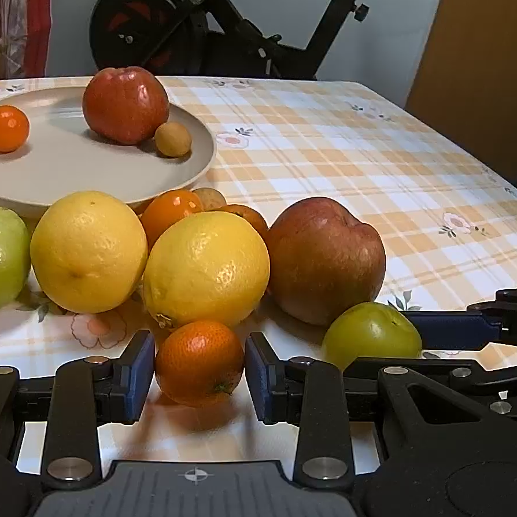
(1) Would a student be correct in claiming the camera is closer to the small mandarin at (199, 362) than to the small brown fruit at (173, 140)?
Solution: Yes
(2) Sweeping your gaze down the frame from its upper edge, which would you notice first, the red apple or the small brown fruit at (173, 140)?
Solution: The small brown fruit
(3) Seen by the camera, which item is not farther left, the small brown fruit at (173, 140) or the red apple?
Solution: The red apple
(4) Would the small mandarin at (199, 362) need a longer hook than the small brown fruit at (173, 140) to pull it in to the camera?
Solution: No
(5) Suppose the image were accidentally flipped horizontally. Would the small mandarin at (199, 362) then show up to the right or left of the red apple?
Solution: Right
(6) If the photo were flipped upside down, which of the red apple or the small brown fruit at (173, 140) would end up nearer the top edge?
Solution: The red apple
